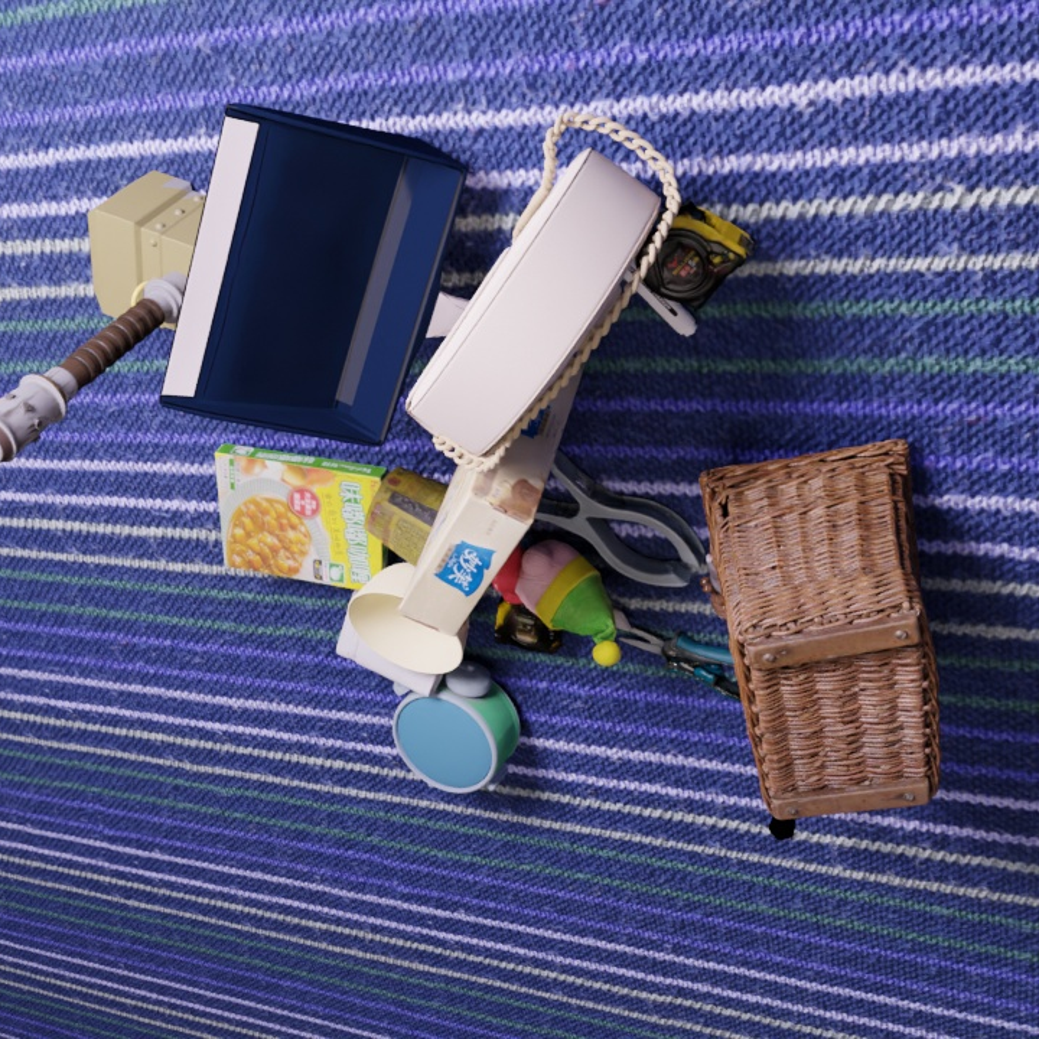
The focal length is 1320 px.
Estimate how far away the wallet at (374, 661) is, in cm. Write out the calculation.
Edge pixels: (337, 634), (434, 693)
Actual span ≈ 11.4 cm
Span in the image = √((434 − 337)² + (693 − 634)²) = 114 px
Distance from the camera = focal length × actual span ÷ span in the image = 1320 × 11.4 ÷ 114 = 132.0 cm
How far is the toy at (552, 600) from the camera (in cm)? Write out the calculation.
Edge pixels: (492, 586), (620, 647)
Actual span ≈ 12.6 cm
Span in the image = √((620 − 492)² + (647 − 586)²) = 142 px
Distance from the camera = focal length × actual span ÷ span in the image = 1320 × 12.6 ÷ 142 = 117.1 cm
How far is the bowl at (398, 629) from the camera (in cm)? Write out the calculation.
Edge pixels: (377, 573), (442, 674)
Actual span ≈ 11.4 cm
Span in the image = √((442 − 377)² + (674 − 573)²) = 120 px
Distance from the camera = focal length × actual span ÷ span in the image = 1320 × 11.4 ÷ 120 = 125.4 cm
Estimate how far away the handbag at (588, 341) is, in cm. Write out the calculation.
Edge pixels: (618, 122), (484, 471)
Actual span ≈ 26.0 cm
Span in the image = √((618 − 484)² + (471 − 122)²) = 374 px
Distance from the camera = focal length × actual span ÷ span in the image = 1320 × 26.0 ÷ 374 = 91.8 cm
